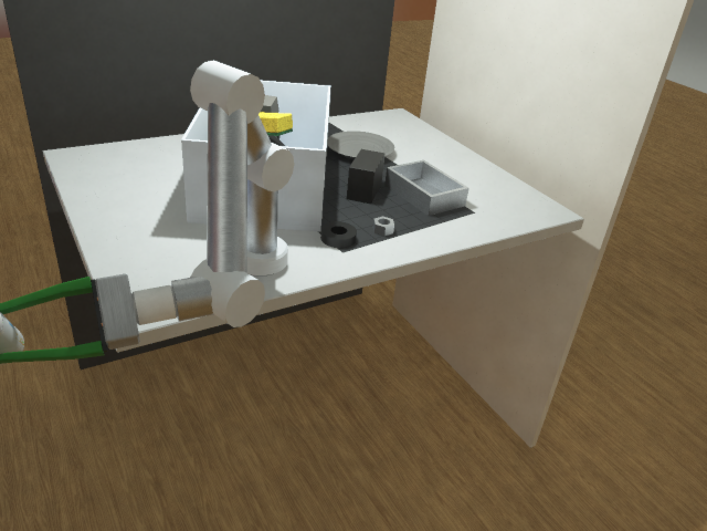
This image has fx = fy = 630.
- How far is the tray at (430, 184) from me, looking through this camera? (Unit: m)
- 1.45 meters.
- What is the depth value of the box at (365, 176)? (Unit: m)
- 1.32 meters.
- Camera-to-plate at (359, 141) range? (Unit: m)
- 1.62 meters.
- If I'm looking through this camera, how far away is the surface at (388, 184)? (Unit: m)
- 1.42 meters.
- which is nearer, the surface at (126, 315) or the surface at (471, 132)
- The surface at (126, 315).
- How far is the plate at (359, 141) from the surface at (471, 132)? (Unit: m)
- 0.35 meters.
